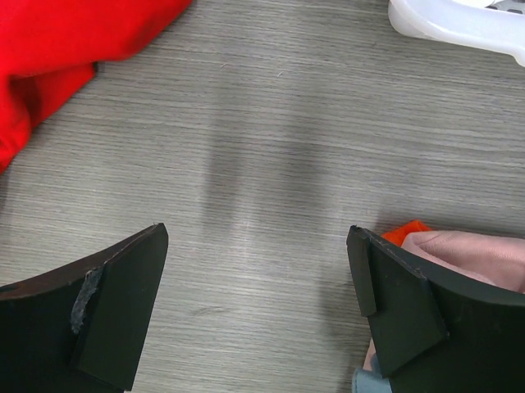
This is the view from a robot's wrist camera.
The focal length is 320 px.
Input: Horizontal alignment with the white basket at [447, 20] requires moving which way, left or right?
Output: Right
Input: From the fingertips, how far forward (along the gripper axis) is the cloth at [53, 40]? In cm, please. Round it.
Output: 9 centimetres
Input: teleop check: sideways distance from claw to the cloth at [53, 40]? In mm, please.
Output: Left by 108 millimetres
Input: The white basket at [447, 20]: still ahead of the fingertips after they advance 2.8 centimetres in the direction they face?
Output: Yes
